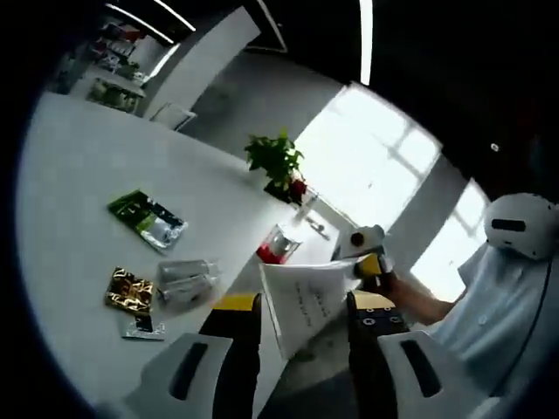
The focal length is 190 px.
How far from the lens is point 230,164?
1.11m

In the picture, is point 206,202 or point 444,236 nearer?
point 206,202

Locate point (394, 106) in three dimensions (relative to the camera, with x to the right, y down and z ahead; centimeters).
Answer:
(143.8, -160.8, 213.3)

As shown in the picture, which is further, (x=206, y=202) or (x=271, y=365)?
(x=206, y=202)

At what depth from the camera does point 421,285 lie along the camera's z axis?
2.11m

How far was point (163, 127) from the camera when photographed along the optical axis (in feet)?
2.57

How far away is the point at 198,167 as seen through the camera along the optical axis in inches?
26.88

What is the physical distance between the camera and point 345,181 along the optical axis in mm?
2325

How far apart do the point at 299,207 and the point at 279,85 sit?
2.10 metres

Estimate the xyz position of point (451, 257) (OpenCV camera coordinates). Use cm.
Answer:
(229.5, 64.2, 200.4)

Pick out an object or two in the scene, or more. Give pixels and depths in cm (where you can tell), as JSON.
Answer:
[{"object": "green potted plant", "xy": [276, 159], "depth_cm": 97.1}, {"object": "wide white bench", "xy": [79, 166]}]

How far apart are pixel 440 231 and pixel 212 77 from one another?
3909 millimetres

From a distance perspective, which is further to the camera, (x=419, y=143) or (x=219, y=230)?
(x=419, y=143)

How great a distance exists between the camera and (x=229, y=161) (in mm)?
1194

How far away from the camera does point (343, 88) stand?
223.2cm

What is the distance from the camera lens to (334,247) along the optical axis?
1109mm

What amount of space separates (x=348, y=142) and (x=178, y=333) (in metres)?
2.56

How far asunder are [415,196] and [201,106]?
3566 millimetres
